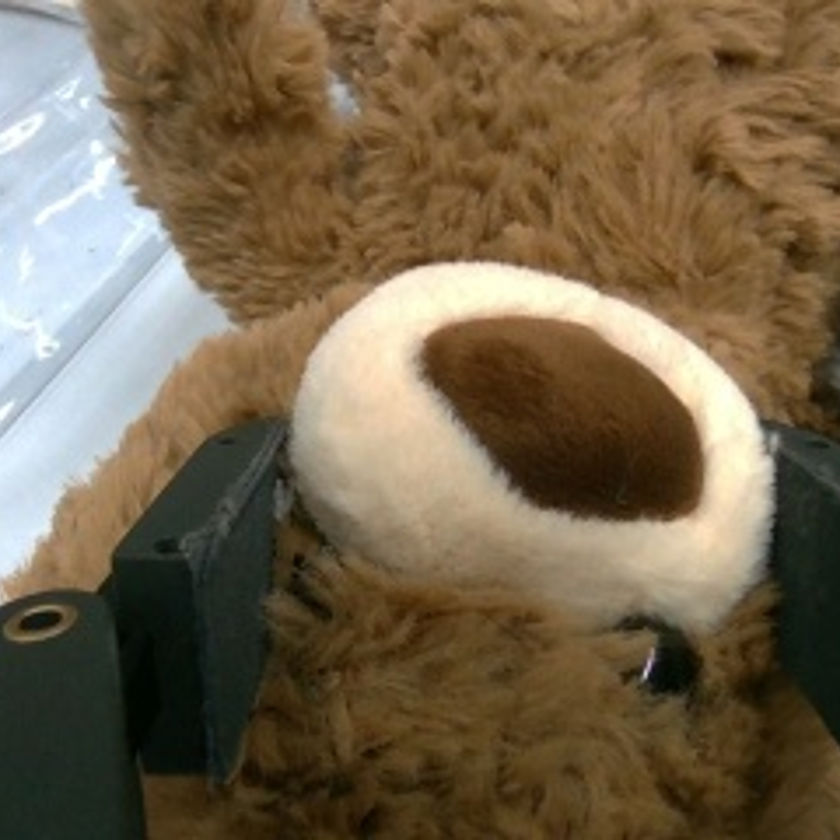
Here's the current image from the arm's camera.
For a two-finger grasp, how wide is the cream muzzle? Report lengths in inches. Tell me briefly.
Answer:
Something like 1.6 inches.
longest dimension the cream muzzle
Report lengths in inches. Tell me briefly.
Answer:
Maybe 2.3 inches.
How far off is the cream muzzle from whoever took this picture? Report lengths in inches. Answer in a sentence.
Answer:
The depth is 3.5 inches.
